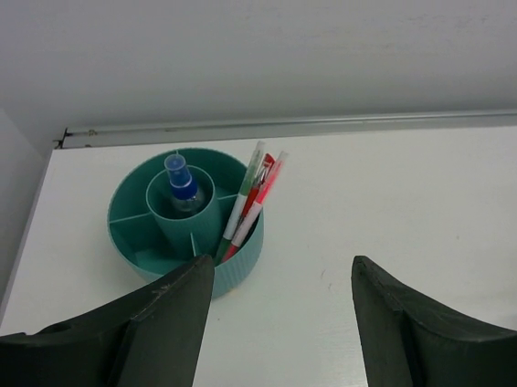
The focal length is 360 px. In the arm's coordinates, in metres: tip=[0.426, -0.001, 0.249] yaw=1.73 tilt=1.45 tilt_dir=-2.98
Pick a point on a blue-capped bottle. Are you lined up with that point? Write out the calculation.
Blue-capped bottle: pixel (180, 182)
Spot straight below the gripper: (280, 372)
Gap right in the image ≈ -0.088 m
Gap up in the image ≈ 0.126 m
Image right, in the arm's axes = (cos(yaw), sin(yaw)) = (cos(1.73), sin(1.73)) = (-0.159, 0.987)
Image up, in the arm's axes = (-sin(yaw), cos(yaw)) = (-0.987, -0.159)
Move = gap right × image right + gap up × image up = -0.088 × (-0.159, 0.987) + 0.126 × (-0.987, -0.159) = (-0.110, -0.107) m
Goal = tip + move = (0.426, -0.001) + (-0.110, -0.107) = (0.316, -0.108) m
Distance to move = √((-0.110)² + (-0.107)²) = 0.153 m
Lined up (within 0.02 m)? 0.153 ≥ 0.02, so no
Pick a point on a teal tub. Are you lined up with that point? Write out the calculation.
Teal tub: pixel (151, 260)
Spot straight below the gripper: (280, 372)
Gap right in the image ≈ -0.144 m
Gap up in the image ≈ 0.108 m
Image right, in the arm's axes = (cos(yaw), sin(yaw)) = (cos(1.73), sin(1.73)) = (-0.159, 0.987)
Image up, in the arm's axes = (-sin(yaw), cos(yaw)) = (-0.987, -0.159)
Move = gap right × image right + gap up × image up = -0.144 × (-0.159, 0.987) + 0.108 × (-0.987, -0.159) = (-0.084, -0.159) m
Goal = tip + move = (0.426, -0.001) + (-0.084, -0.159) = (0.342, -0.160) m
Distance to move = √((-0.084)² + (-0.159)²) = 0.180 m
Lined up (within 0.02 m)? 0.180 ≥ 0.02, so no
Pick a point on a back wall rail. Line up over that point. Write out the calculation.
Back wall rail: pixel (320, 126)
Spot straight below the gripper: (280, 372)
Gap right in the image ≈ 0.053 m
Gap up in the image ≈ 0.360 m
Image right, in the arm's axes = (cos(yaw), sin(yaw)) = (cos(1.73), sin(1.73)) = (-0.159, 0.987)
Image up, in the arm's axes = (-sin(yaw), cos(yaw)) = (-0.987, -0.159)
Move = gap right × image right + gap up × image up = 0.053 × (-0.159, 0.987) + 0.360 × (-0.987, -0.159) = (-0.364, -0.005) m
Goal = tip + move = (0.426, -0.001) + (-0.364, -0.005) = (0.062, -0.006) m
Distance to move = √((-0.364)² + (-0.005)²) = 0.364 m
Lined up before moving (within 0.02 m)? 0.364 ≥ 0.02, so no
